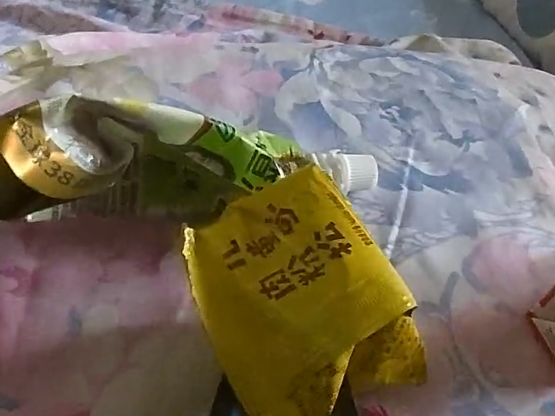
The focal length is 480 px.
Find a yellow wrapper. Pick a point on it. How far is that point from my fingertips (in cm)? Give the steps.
Where the fingertips would meet: pixel (278, 387), depth ≈ 13.1 cm
Yellow wrapper: pixel (299, 299), depth ≈ 10.5 cm
Forward = object depth - fingertip depth = 10.5 - 13.1 = -2.6 cm
Right of the fingertips ≈ 0.5 cm
Down from the fingertips ≈ -2.6 cm
Straight-line distance = √(forward² + right² + down²) = √((-2.6)² + 0.5² + (-2.6)²) = 3.7 cm
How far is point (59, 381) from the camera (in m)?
0.132
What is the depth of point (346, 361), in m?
0.101
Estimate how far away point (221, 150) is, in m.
0.153
